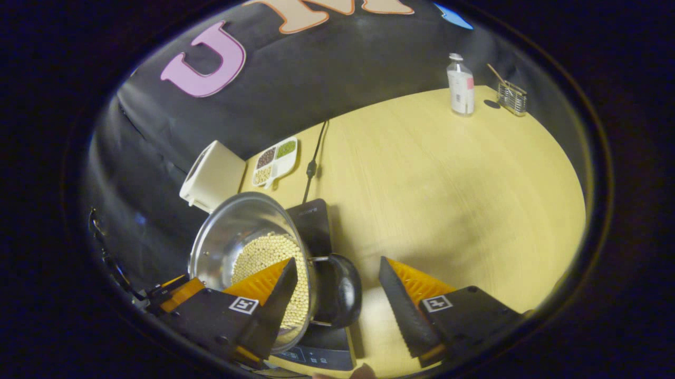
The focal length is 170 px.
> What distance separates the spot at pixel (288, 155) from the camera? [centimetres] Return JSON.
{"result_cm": 42.4}
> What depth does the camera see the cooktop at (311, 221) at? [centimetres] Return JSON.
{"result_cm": 24.4}
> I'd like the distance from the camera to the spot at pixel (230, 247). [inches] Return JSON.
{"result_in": 9.9}
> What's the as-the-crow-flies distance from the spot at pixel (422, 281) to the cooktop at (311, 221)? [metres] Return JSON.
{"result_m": 0.180}
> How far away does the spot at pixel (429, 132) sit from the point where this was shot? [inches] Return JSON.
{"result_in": 12.1}
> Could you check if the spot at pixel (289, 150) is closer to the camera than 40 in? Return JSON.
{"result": true}
